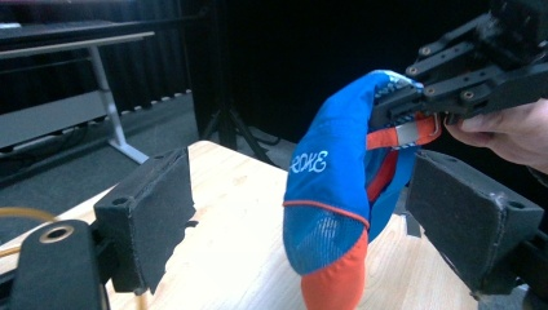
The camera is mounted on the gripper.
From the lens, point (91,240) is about 6.1 centimetres away.
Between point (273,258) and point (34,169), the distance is 181.6 centimetres.
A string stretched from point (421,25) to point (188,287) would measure 109.7 centimetres.
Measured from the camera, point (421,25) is 99.1 centimetres away.
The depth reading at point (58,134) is 191.0 centimetres.
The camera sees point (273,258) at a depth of 40.8 centimetres.
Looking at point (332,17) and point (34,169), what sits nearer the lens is point (332,17).
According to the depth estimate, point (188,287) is 36.7 centimetres from the camera.
